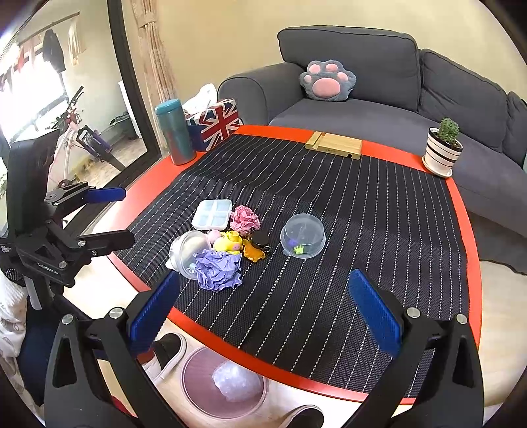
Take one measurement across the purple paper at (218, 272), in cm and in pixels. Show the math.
Actual span ≈ 4.6 cm
Endpoints: (218, 251), (218, 291)
Span in pixels = 291 - 251 = 40 px
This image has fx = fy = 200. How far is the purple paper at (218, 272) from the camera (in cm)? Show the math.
Depth = focal length * actual span / span in pixels = 200 * 4.6 / 40 = 23.0 cm
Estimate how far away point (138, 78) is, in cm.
104.5
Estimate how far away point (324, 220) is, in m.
0.289
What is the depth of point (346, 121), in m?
0.642
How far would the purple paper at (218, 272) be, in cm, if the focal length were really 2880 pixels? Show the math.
Depth = focal length * actual span / span in pixels = 2880 * 4.6 / 40 = 331.2 cm
